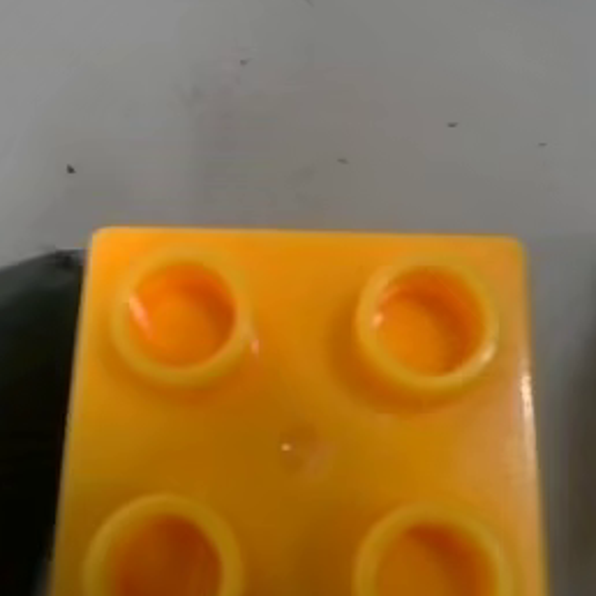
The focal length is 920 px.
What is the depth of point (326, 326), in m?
0.072
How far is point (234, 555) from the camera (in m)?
0.064
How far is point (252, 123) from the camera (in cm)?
10.4
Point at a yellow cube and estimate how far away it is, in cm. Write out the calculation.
Position in the image: (301, 530)
Edges: (64, 467), (537, 480)
Span in pixels = sqrt((537 - 64)^2 + (480 - 467)^2) = 473 px
True span ≈ 3.5 cm
Distance = focal length * true span / span in pixels = 920 * 3.5 / 473 = 6.8 cm
